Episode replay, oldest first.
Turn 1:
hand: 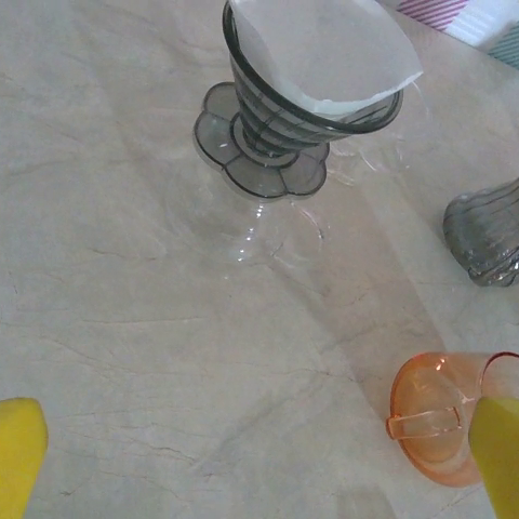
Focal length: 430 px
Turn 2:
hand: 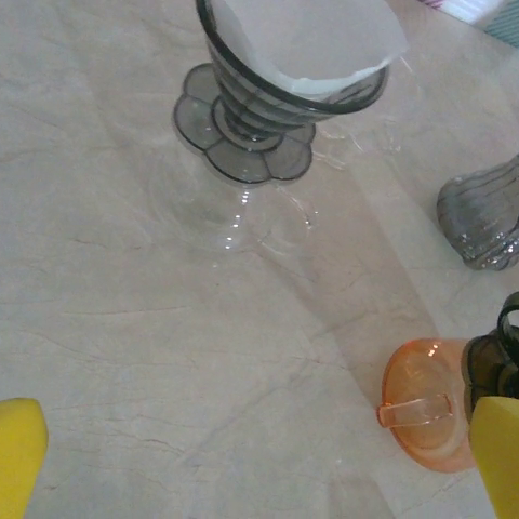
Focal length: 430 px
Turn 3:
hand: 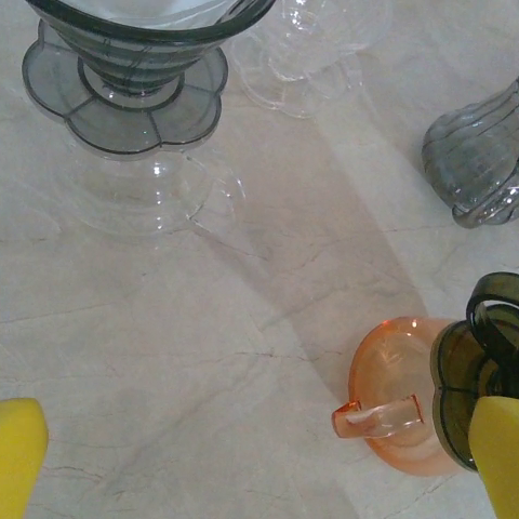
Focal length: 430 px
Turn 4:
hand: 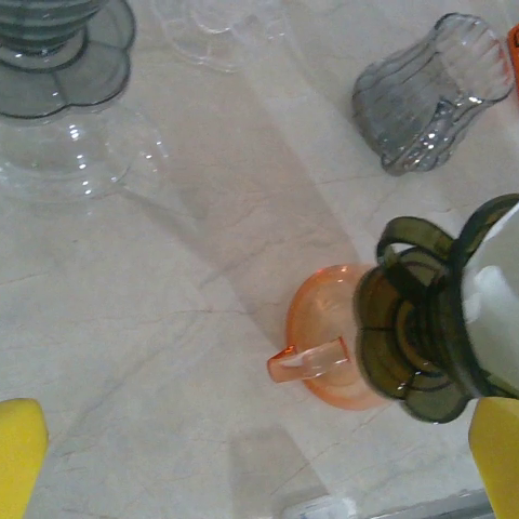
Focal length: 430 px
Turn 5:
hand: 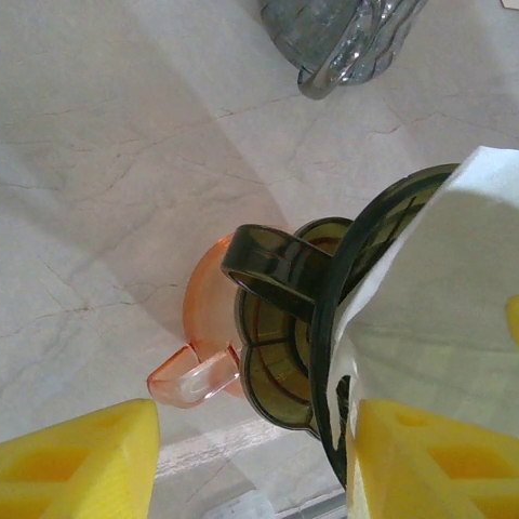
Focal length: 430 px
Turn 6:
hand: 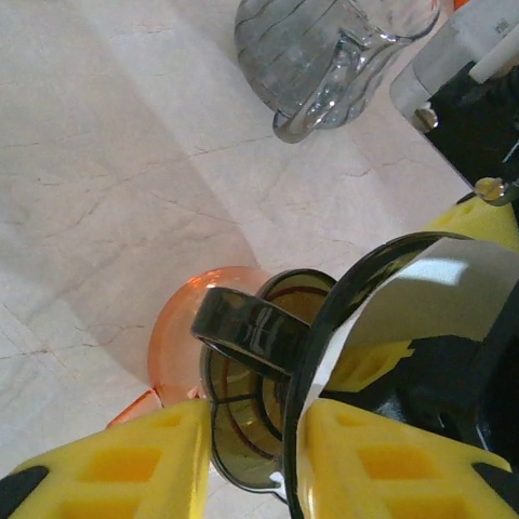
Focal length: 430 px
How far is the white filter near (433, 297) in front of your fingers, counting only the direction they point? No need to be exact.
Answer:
Around 4 cm forward.
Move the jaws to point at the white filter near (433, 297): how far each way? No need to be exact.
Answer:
Approximately 5 cm right and 1 cm up.
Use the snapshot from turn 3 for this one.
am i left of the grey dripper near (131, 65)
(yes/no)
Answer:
no
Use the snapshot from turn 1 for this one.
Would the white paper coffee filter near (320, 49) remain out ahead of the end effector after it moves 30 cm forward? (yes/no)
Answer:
no
